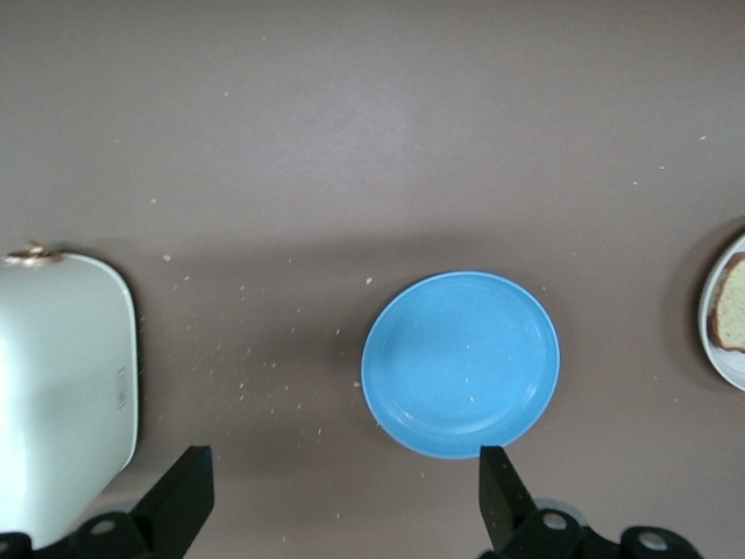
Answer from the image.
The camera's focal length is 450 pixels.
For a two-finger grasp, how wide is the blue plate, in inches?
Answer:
7.8
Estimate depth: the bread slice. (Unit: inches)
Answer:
17.7
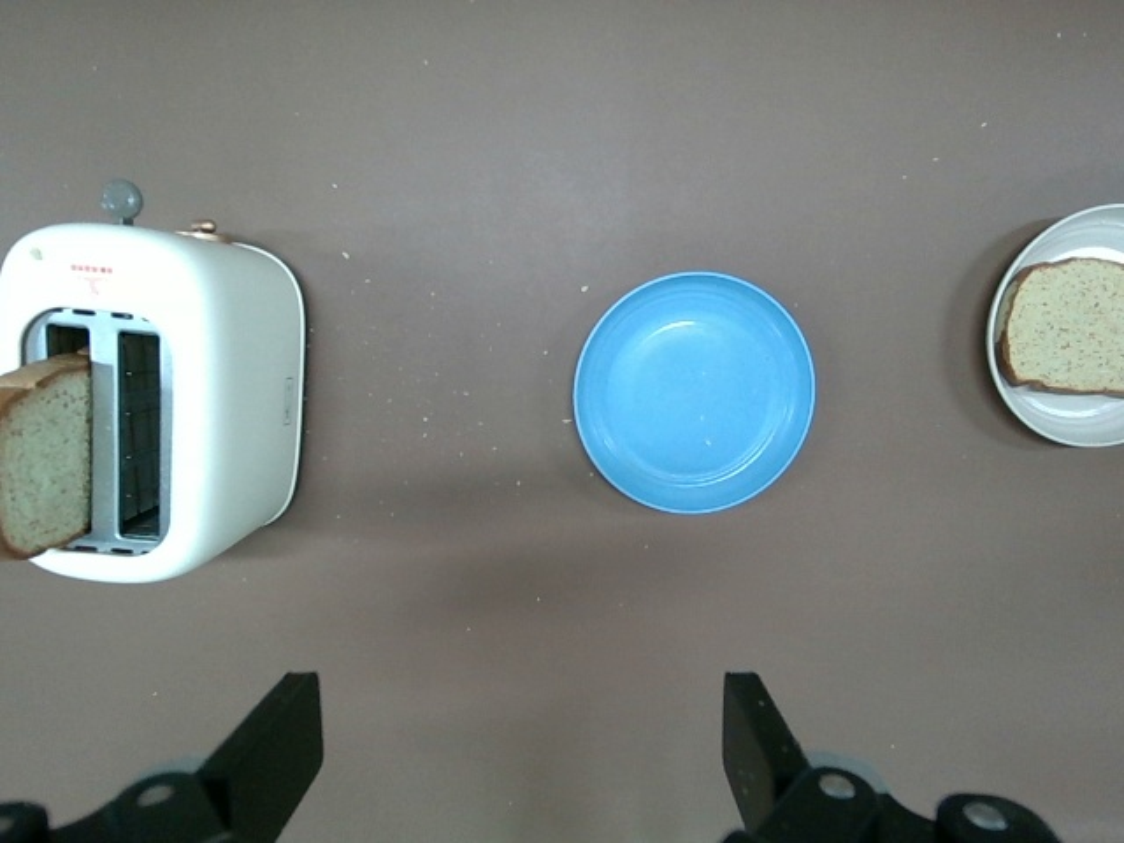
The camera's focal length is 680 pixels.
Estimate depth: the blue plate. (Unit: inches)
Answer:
22.4
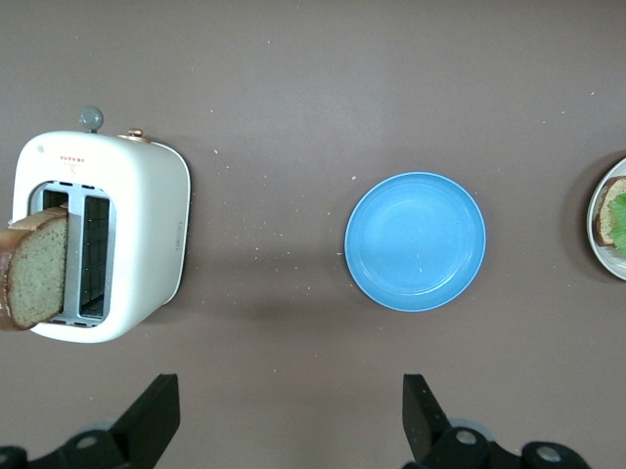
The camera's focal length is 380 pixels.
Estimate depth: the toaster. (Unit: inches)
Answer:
14.8
